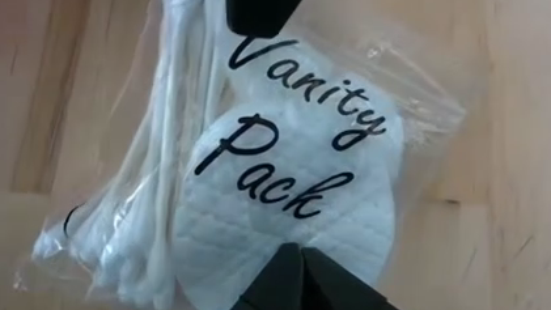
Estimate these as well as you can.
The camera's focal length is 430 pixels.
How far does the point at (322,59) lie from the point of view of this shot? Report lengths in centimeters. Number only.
12.1

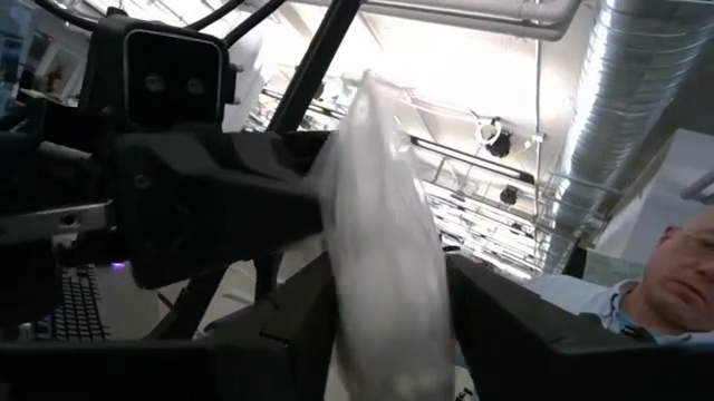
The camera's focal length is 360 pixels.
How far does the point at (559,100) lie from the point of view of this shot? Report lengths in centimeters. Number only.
326.7

